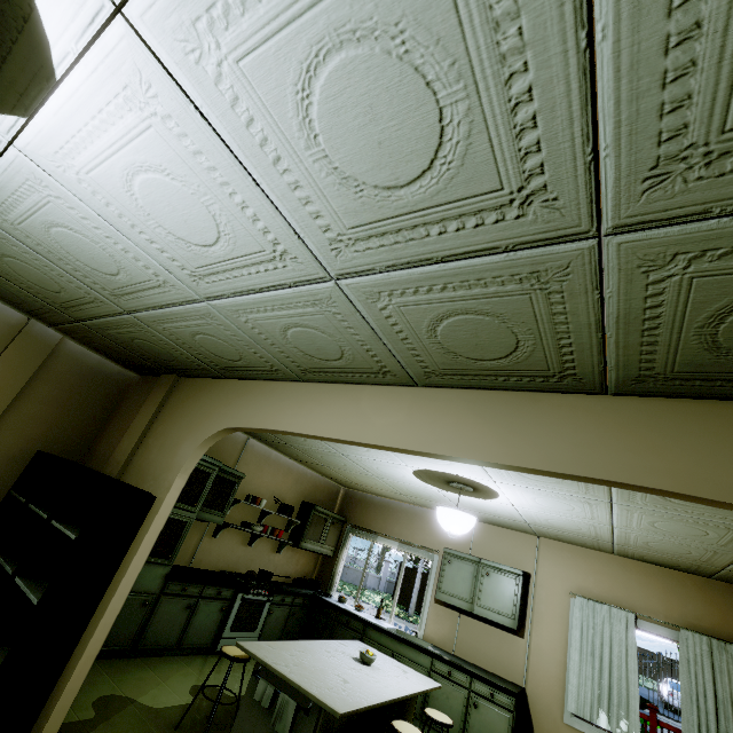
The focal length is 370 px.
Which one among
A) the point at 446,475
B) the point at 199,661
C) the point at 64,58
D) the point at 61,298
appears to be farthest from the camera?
the point at 199,661

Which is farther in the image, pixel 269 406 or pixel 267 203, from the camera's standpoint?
pixel 269 406

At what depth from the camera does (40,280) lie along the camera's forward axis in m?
2.71

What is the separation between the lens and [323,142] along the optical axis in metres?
1.07

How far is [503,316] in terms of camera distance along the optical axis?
150 centimetres

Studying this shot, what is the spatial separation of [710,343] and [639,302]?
325 mm

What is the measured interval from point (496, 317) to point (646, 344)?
0.55 metres

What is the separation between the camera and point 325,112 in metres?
1.00

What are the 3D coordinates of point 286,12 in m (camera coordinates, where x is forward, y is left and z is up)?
(0.82, 0.18, 0.80)

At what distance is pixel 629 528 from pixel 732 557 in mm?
870

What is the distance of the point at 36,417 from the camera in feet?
12.4

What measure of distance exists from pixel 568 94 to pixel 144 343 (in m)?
3.48

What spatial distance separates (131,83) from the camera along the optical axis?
1.09 m

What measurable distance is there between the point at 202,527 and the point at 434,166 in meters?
5.76

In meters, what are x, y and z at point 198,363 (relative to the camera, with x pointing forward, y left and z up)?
(3.32, 1.52, 0.03)

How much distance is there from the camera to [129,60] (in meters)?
1.03

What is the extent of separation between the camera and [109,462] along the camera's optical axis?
364 centimetres

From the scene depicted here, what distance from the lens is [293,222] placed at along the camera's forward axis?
1.40 m

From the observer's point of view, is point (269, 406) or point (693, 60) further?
point (269, 406)

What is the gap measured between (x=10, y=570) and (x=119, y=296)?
7.48ft

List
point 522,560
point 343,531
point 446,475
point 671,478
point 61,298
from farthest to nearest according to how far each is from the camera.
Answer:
point 343,531, point 522,560, point 446,475, point 61,298, point 671,478

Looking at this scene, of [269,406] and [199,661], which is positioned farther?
[199,661]

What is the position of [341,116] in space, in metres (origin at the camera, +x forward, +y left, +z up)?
(0.99, 0.07, 0.68)
